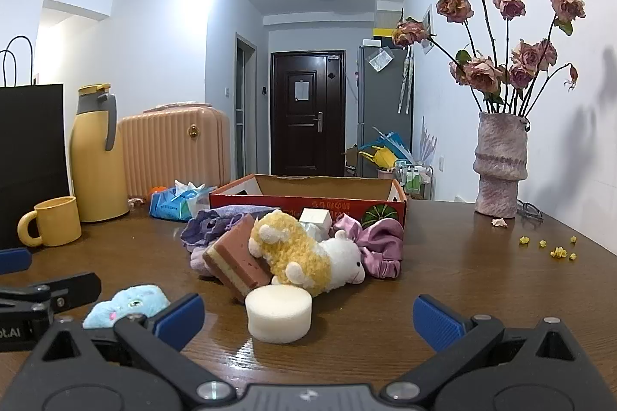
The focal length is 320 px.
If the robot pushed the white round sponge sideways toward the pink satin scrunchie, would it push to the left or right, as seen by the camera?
Right

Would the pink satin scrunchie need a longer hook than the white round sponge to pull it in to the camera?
Yes

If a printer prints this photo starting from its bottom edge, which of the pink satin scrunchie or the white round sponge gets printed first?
The white round sponge

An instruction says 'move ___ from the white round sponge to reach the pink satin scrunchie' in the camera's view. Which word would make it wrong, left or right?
Left

